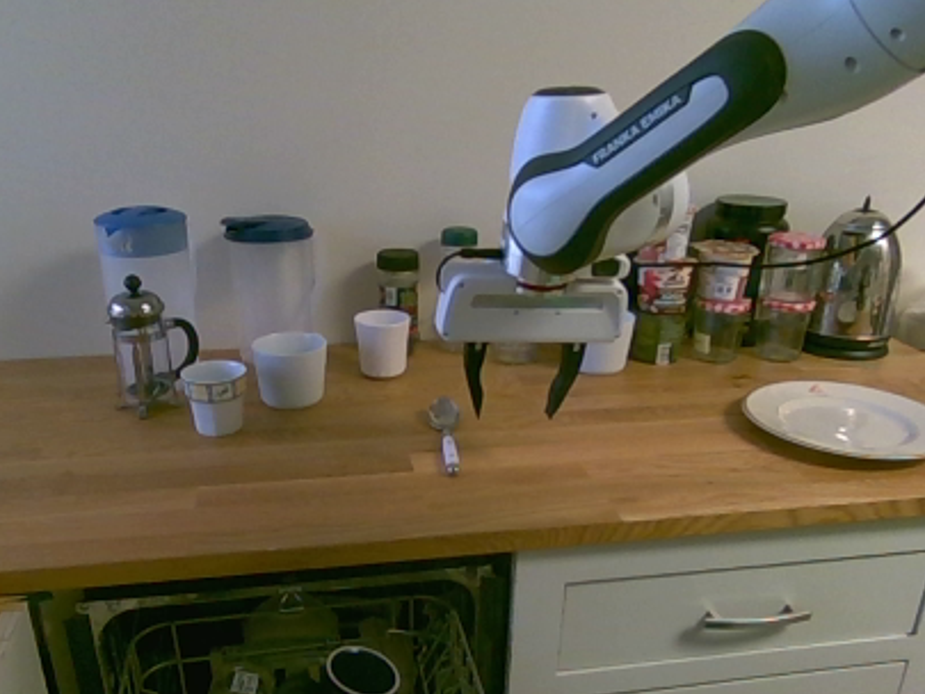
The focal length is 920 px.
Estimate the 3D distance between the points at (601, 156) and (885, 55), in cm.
19.8
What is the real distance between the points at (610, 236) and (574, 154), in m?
0.08
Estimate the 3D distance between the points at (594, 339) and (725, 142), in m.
0.33
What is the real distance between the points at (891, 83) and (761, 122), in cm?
8.5
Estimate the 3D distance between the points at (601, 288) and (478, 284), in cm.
12.7
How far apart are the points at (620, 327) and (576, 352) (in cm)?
5.3
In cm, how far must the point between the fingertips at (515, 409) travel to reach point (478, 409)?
4.7
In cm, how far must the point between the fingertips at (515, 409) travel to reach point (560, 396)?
5.4
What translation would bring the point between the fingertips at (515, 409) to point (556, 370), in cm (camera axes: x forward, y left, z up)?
-2.3, -4.3, 4.2
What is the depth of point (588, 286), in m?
0.93
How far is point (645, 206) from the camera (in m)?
0.78
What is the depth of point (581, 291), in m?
0.94
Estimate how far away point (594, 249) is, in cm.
76.2
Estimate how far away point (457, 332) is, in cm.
95.4
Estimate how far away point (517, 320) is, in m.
0.95
